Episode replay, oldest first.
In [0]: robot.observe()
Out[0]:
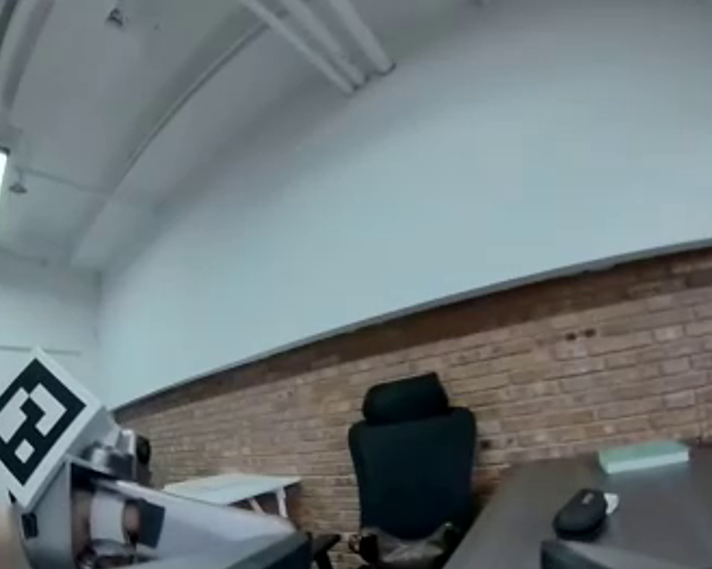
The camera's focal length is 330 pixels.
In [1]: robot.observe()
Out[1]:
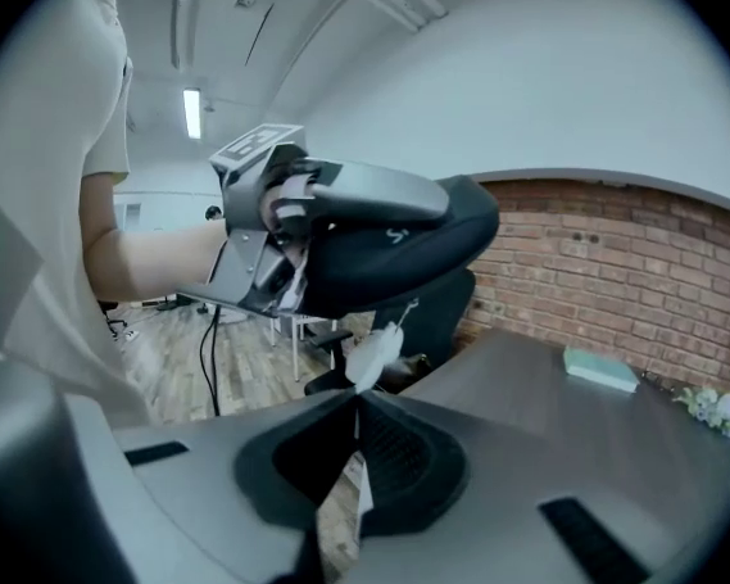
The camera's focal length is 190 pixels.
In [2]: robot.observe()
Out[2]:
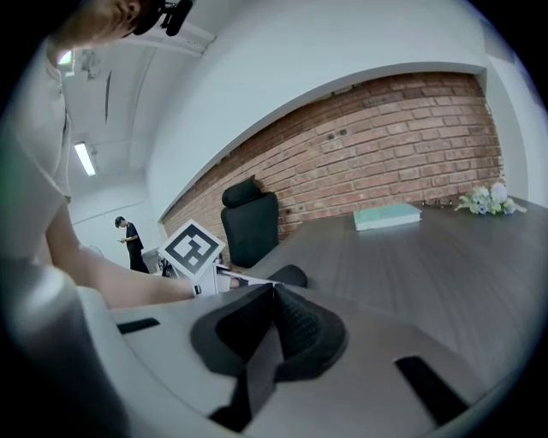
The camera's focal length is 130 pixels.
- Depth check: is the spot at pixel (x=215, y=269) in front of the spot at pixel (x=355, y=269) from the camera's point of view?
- Yes
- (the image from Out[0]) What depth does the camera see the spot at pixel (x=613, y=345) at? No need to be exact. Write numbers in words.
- Ninety-one centimetres
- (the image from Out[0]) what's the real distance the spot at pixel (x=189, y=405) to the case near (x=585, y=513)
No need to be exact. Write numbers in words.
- Two hundred fifty-one centimetres
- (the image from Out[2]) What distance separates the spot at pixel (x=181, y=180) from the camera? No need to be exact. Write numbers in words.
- One hundred thirty-three centimetres
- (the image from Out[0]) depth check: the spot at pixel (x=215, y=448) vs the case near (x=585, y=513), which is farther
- The spot at pixel (x=215, y=448)
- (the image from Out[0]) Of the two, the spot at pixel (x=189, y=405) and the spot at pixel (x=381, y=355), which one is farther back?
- The spot at pixel (x=189, y=405)
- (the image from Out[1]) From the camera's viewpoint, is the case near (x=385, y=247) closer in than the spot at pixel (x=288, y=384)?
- Yes
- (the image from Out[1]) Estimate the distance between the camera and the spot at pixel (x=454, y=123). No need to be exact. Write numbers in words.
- Seventy-one centimetres
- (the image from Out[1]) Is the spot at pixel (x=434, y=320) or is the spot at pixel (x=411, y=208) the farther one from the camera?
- The spot at pixel (x=434, y=320)
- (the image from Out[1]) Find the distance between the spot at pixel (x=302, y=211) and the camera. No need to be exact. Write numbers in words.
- Thirteen centimetres
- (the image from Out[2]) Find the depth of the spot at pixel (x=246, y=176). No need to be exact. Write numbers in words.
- Ninety-seven centimetres
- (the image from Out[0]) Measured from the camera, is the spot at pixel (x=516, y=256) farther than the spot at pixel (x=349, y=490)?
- No
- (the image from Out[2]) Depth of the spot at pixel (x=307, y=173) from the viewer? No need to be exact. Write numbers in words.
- Seventy-two centimetres
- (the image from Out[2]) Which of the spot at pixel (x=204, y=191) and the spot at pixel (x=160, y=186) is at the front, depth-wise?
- The spot at pixel (x=204, y=191)
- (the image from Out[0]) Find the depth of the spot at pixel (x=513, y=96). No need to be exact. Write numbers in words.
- One hundred thirty centimetres
